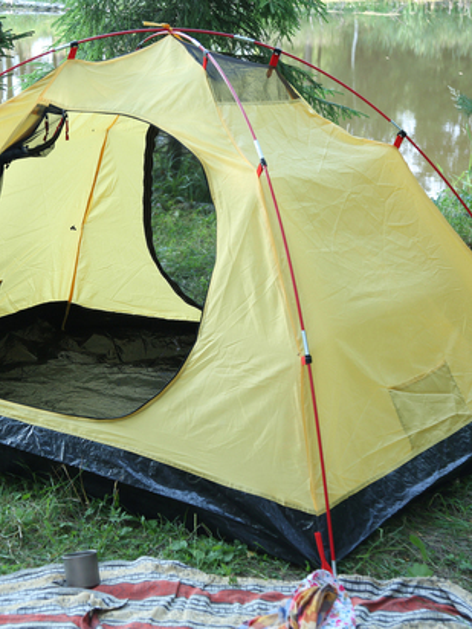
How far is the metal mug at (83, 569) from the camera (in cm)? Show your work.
Edges: (85, 550), (85, 588)
Actual size ≈ 10.7 cm
Size in pixels = 588 - 550 = 38 px
Focal length ≈ 750 px
Distance = focal length × actual size / size in pixels = 750 × 10.7 / 38 = 211.2 cm
